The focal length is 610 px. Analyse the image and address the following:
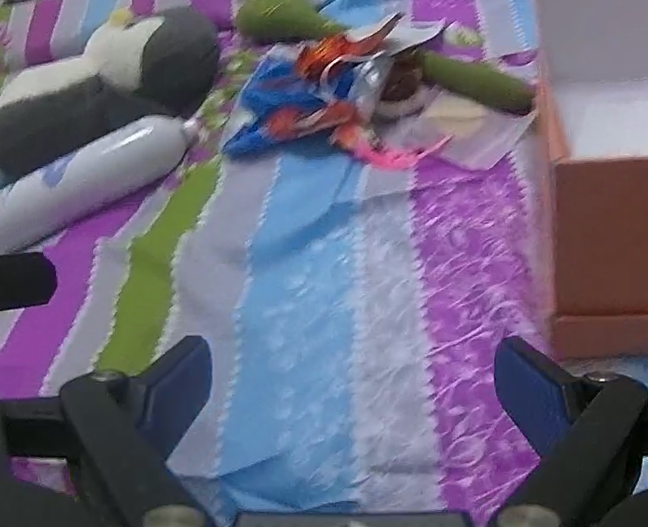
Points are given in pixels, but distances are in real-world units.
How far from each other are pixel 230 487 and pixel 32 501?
258 millimetres

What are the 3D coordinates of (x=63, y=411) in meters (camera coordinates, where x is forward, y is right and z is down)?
(0.084, -0.039, 0.023)

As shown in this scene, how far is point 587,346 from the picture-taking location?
28.3 centimetres

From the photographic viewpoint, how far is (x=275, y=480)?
0.296 metres

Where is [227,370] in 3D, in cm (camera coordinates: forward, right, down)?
(35.8, -5.8, 6.5)

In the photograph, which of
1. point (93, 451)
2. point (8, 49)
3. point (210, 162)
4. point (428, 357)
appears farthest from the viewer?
point (8, 49)

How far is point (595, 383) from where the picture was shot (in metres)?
0.091

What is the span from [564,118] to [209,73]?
0.374m

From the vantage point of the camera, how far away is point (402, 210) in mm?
420

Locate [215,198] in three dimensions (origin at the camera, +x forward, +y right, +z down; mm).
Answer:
(503, -92, -54)

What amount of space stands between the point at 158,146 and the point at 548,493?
0.532 meters

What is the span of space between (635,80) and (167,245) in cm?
42.8

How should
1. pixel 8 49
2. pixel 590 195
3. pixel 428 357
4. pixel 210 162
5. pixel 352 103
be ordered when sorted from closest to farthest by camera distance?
1. pixel 590 195
2. pixel 428 357
3. pixel 352 103
4. pixel 210 162
5. pixel 8 49

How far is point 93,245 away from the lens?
479mm

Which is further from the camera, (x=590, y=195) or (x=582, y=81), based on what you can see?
(x=582, y=81)

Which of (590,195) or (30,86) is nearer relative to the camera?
(590,195)

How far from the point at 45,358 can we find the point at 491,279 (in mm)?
305

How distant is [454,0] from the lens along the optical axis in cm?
66.7

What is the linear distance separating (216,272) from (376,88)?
0.651ft

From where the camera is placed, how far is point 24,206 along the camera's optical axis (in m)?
0.501

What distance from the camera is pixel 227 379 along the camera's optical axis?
352 millimetres

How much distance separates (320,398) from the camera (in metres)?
0.324

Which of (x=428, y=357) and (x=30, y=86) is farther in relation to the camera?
(x=30, y=86)
